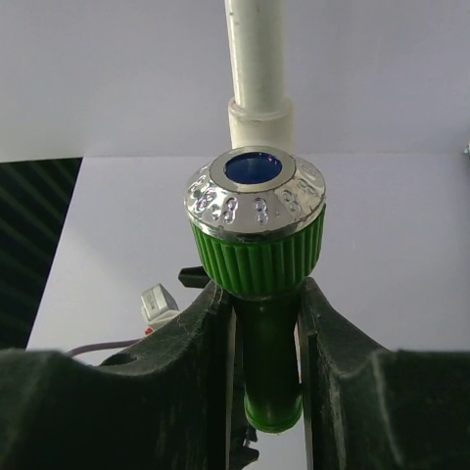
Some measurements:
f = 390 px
Input: Does the white pipe at column 258, row 59 need to move down or up in the image so that it reaches the chrome cap at column 255, row 201?
Output: Down.
Input: Camera-relative depth: does the white pipe at column 258, row 59 move closer or farther to get to the chrome cap at column 255, row 201?
Output: Closer.
